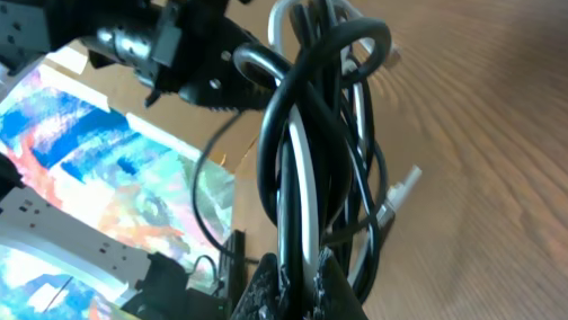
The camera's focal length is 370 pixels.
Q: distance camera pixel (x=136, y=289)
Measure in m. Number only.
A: 0.492
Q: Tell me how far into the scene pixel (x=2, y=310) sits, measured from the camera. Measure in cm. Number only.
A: 103.0
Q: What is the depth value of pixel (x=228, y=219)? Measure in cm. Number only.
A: 116.9
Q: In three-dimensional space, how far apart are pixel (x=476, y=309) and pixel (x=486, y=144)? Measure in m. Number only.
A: 0.142
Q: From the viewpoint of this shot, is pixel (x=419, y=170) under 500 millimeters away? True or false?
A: true
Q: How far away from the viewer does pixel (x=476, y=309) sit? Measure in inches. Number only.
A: 10.1
